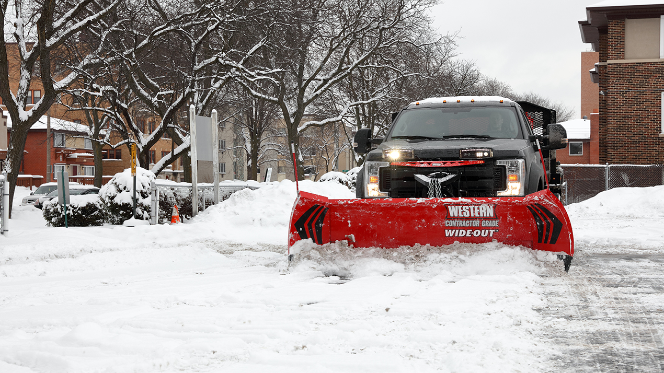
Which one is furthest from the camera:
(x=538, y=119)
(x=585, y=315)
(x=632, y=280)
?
(x=538, y=119)

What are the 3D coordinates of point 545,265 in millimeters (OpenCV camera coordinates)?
(2193, 815, 6137)

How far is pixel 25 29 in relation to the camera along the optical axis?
70.4ft

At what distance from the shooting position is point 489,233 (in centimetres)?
629

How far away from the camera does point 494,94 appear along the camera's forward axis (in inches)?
2451

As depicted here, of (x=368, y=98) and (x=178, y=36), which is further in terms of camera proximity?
(x=368, y=98)

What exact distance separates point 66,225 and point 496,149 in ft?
29.9

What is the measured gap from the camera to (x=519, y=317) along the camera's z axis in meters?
4.40

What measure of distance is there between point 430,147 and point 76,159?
5605cm

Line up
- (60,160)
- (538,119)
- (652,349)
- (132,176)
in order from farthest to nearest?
(60,160)
(132,176)
(538,119)
(652,349)

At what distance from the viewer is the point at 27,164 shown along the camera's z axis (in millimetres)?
52812

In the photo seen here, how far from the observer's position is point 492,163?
258 inches

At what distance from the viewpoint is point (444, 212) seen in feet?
20.7

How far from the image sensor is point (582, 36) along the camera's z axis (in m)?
29.1

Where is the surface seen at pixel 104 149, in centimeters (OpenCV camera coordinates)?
(-2309, -374, 6047)

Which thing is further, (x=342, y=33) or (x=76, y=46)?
(x=342, y=33)

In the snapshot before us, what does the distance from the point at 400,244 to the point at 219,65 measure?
56.5 feet

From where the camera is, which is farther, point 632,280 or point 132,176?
point 132,176

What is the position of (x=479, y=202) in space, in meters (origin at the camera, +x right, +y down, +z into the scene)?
(1.52, 0.17, 6.18)

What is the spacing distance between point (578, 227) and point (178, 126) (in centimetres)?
1702

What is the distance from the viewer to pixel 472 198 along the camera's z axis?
247 inches

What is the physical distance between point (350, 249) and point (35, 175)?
51776 mm

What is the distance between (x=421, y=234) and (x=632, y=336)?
8.96 ft
